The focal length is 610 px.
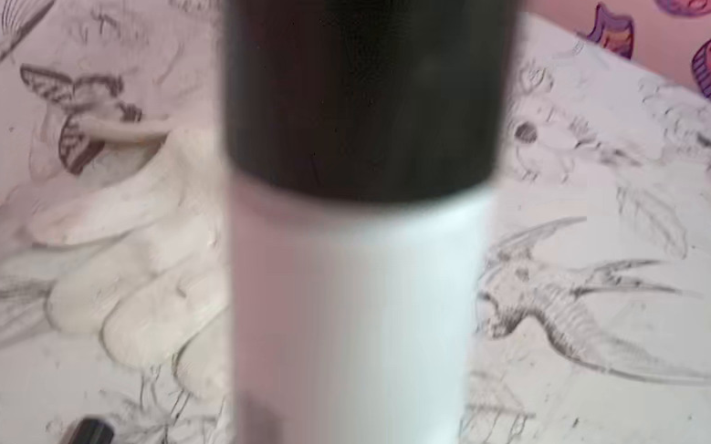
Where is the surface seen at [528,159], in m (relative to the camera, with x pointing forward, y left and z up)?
(0.407, -0.111, 0.040)

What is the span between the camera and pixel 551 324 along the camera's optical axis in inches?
12.56

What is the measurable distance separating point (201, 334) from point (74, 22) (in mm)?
235

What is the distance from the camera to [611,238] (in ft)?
1.228

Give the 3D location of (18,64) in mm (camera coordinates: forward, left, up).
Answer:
(341, 195, 86)

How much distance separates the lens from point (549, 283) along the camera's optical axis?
1.105 ft

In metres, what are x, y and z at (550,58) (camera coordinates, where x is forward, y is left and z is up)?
(0.505, -0.156, 0.125)

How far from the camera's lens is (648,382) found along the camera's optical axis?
12.24 inches

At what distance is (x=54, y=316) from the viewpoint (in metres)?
0.248

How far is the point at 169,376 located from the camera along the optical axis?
247 mm

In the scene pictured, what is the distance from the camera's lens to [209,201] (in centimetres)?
28.9

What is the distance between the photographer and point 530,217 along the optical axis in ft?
1.209

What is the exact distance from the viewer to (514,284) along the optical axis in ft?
1.083

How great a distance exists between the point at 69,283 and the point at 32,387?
0.045m
